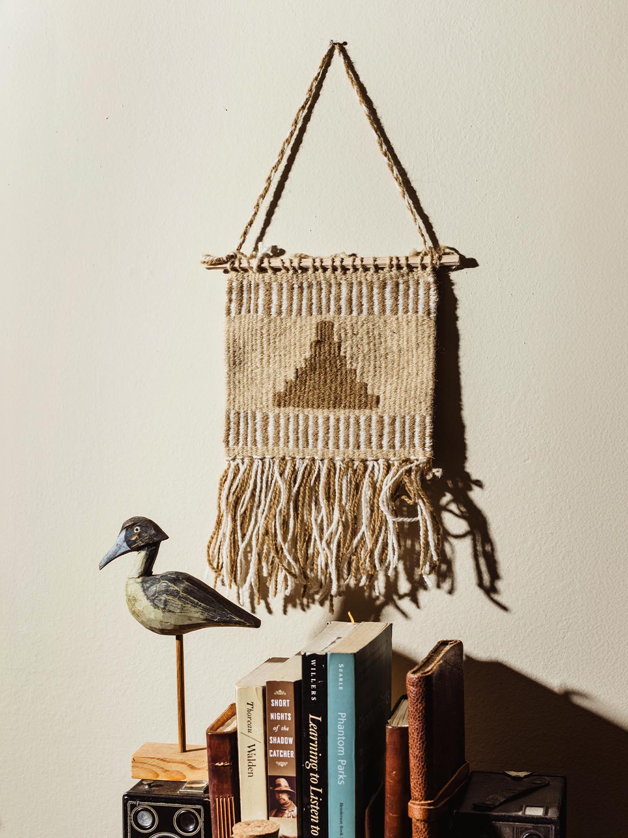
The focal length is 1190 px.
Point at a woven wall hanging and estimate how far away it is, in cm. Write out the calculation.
Pixel: (325, 408)
Opposite edges: (308, 593), (341, 48)
Size in pixels = sqrt((341 - 308)^2 + (593 - 48)^2) = 546 px
Real size ≈ 60.8 cm
Distance = focal length * real size / size in pixels = 1190 * 60.8 / 546 = 132.5 cm
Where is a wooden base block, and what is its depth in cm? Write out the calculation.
Pixel: (169, 762)
Opposite edges: (131, 762), (206, 762)
Size in pixels = 206 - 131 = 75 px
Real size ≈ 7.9 cm
Distance = focal length * real size / size in pixels = 1190 * 7.9 / 75 = 125.3 cm
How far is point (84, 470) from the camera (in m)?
1.406
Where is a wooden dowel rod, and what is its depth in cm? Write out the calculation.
Pixel: (345, 262)
Opposite edges: (202, 262), (458, 260)
Size in pixels = sqrt((458 - 202)^2 + (262 - 260)^2) = 256 px
Real size ≈ 28.4 cm
Distance = focal length * real size / size in pixels = 1190 * 28.4 / 256 = 132.0 cm
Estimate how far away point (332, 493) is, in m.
1.327
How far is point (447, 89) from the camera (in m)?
1.333
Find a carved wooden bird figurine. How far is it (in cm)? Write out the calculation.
Pixel: (169, 587)
Opposite edges: (114, 544), (256, 628)
Size in pixels = sqrt((256 - 114)^2 + (628 - 544)^2) = 165 px
Real size ≈ 17.1 cm
Distance = focal length * real size / size in pixels = 1190 * 17.1 / 165 = 123.3 cm
